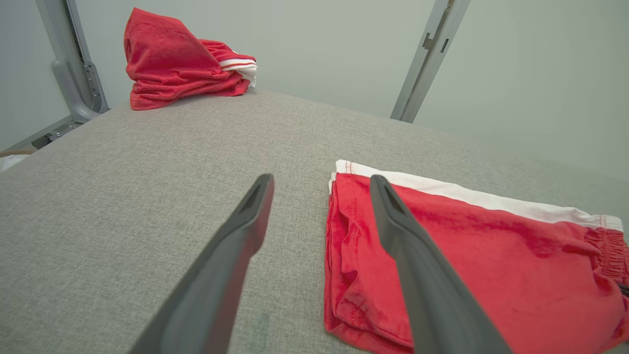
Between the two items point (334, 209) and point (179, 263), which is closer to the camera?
point (179, 263)

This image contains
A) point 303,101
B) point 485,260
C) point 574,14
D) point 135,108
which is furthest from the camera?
point 574,14

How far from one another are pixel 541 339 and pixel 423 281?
7.28 inches

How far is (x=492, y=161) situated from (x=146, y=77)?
1.721 feet

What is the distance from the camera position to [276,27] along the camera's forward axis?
0.634 m

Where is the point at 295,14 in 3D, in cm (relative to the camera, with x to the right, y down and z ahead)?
(-5.0, -40.4, 61.2)

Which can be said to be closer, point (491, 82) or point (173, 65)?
point (173, 65)

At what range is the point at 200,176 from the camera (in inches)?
9.27

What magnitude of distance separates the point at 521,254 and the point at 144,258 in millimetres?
310

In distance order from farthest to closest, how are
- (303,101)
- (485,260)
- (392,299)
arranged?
(303,101), (485,260), (392,299)

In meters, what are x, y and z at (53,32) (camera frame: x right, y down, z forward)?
(-0.723, -0.379, 0.608)

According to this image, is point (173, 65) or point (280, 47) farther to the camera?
point (280, 47)

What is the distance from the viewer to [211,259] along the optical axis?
0.065m

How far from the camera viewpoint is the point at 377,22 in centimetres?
60.4

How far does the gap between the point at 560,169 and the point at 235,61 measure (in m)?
0.604

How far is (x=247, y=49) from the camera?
0.672 m

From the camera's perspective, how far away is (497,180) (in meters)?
0.325

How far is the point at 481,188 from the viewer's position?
301mm

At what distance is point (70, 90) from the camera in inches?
26.75

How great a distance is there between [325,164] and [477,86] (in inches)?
25.20

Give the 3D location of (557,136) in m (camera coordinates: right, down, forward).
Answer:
(0.773, -0.103, 0.726)

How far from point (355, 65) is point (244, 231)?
685 millimetres

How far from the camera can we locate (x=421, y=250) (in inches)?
2.77
